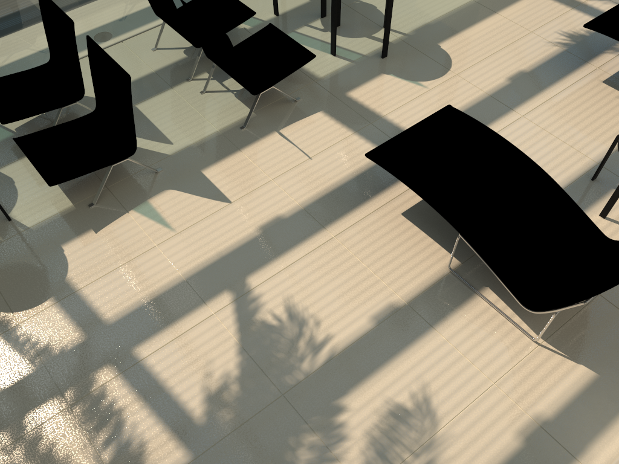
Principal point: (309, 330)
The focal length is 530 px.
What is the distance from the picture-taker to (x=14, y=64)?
16.7ft

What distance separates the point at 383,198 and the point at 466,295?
112 cm

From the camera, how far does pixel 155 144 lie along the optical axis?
4747 millimetres

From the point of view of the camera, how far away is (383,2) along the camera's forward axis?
5878mm

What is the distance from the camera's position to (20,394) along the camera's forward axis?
11.5ft

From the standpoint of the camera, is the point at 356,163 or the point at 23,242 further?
the point at 356,163

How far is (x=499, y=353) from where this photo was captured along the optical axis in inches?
142

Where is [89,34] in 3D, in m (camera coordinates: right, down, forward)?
(-2.22, -2.99, 5.33)

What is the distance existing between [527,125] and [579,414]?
280cm

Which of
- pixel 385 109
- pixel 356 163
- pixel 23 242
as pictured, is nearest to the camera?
pixel 23 242

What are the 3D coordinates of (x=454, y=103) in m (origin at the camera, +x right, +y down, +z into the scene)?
(1.36, -2.14, 4.97)

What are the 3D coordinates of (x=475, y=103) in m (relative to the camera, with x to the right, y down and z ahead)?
(1.56, -2.13, 4.96)

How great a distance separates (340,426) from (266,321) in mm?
939

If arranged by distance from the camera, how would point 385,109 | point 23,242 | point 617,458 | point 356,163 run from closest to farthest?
1. point 617,458
2. point 23,242
3. point 356,163
4. point 385,109

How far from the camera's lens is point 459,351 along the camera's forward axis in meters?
3.62

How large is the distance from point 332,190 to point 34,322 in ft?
8.27

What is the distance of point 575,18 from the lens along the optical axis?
565cm

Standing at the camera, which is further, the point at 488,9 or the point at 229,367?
the point at 488,9

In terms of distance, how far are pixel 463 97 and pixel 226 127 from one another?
2.25 m

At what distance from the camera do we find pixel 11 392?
3514 millimetres

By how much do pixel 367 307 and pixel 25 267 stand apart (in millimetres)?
2639

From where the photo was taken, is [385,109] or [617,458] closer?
[617,458]

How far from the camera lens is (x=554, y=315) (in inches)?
131
